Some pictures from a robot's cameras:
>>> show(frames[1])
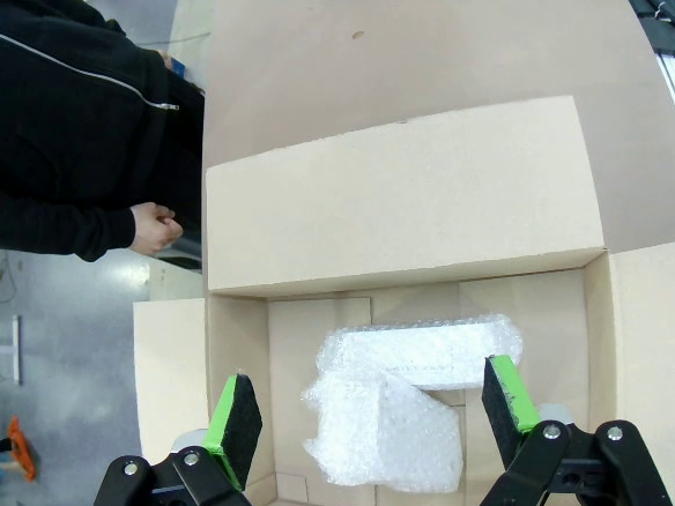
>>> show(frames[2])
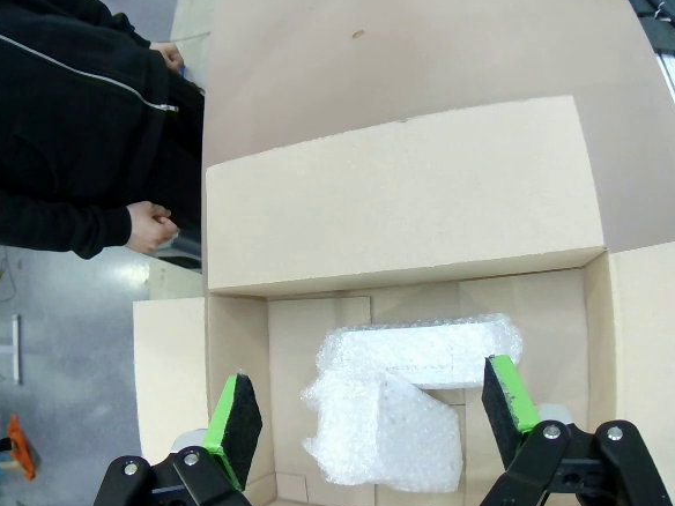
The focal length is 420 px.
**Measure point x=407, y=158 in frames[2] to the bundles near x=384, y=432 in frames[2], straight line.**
20.5 centimetres

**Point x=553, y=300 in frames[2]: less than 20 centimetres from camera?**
no

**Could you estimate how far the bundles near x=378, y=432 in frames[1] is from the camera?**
26.1 centimetres

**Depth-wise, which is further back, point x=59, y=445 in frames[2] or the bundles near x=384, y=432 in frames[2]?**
point x=59, y=445 in frames[2]

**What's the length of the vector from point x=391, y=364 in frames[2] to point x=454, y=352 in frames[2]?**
5.3 centimetres

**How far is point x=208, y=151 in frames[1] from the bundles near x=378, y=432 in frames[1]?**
43.6 centimetres

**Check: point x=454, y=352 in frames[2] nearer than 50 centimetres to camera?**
yes

